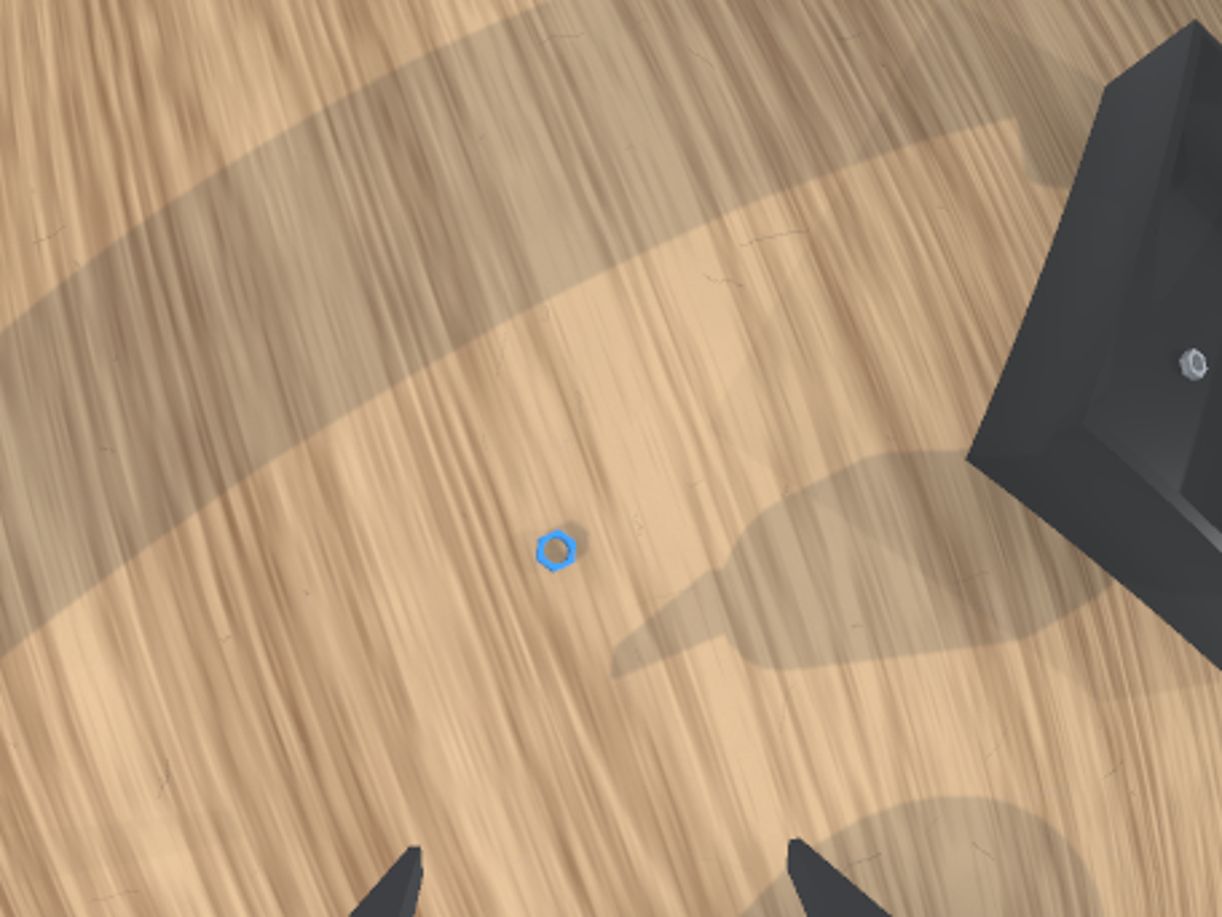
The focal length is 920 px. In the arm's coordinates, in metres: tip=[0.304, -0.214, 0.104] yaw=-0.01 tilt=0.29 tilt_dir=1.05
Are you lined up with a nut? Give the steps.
Nut: pixel (569, 545)
Where the gripper would land: (557, 797)
Gap right in the picture ~ 0.002 m
Gap up in the picture ~ 0.067 m
Picture right, in the arm's axes = (cos(yaw), sin(yaw)) = (cos(-0.01), sin(-0.01)) = (1.000, -0.010)
Picture up, in the arm's axes = (-sin(yaw), cos(yaw)) = (0.010, 1.000)
Move = gap right * picture right + gap up * picture up = 0.002 * (1.000, -0.010) + 0.067 * (0.010, 1.000) = (0.003, 0.067) m
Goal = tip + move = (0.304, -0.214) + (0.003, 0.067) = (0.307, -0.147) m
Distance to move = sqrt(0.003**2 + 0.067**2) = 0.067 m
Lined up (within 0.02 m)? 0.067 >= 0.02, so no
